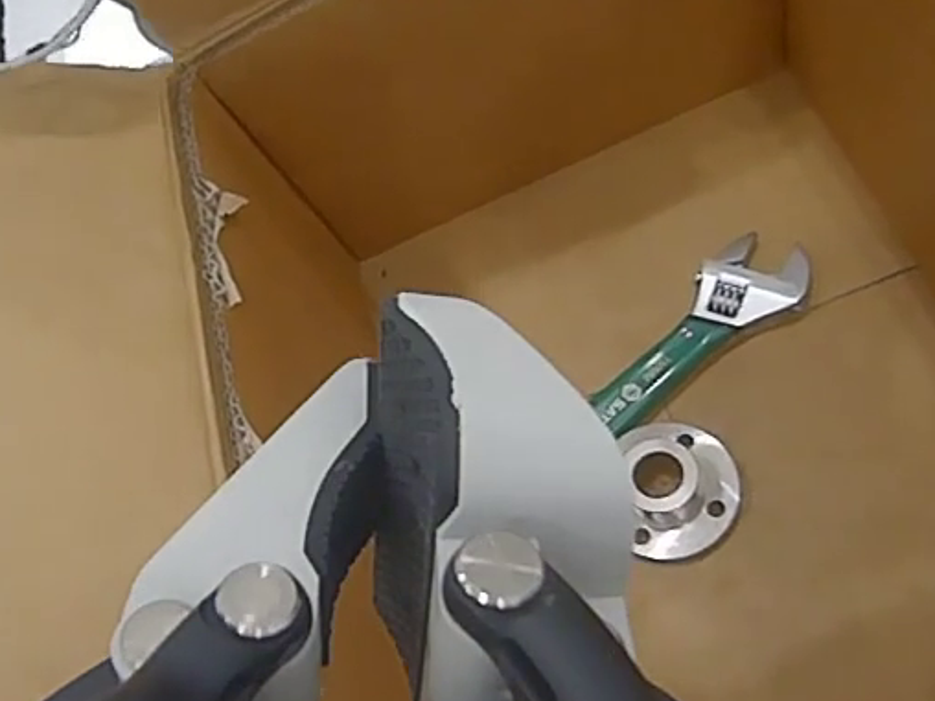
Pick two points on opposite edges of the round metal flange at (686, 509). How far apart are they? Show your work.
True span ≈ 5.1 cm
Edges: (678, 426), (691, 557)
Apparent span = sqrt((691 - 678)^2 + (557 - 426)^2) = 132 px
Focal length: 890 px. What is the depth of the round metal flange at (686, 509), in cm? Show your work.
Distance = focal length * true span / apparent span = 890 * 5.1 / 132 = 34.4 cm
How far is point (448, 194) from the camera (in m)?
0.40
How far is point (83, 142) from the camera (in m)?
0.29
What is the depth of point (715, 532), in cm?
32.8
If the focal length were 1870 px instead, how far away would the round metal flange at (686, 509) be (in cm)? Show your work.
Distance = focal length * true span / apparent span = 1870 * 5.1 / 132 = 72.2 cm
